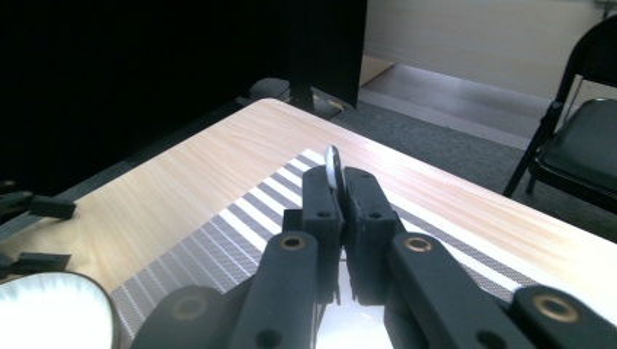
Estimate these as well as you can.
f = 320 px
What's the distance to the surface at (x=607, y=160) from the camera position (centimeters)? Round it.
68
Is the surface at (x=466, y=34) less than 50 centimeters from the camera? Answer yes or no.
No.
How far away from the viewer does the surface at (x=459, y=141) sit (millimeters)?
1441
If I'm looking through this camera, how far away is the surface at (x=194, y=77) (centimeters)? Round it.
137
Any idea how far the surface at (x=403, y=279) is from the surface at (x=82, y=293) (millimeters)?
302
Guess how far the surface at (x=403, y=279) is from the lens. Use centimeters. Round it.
6
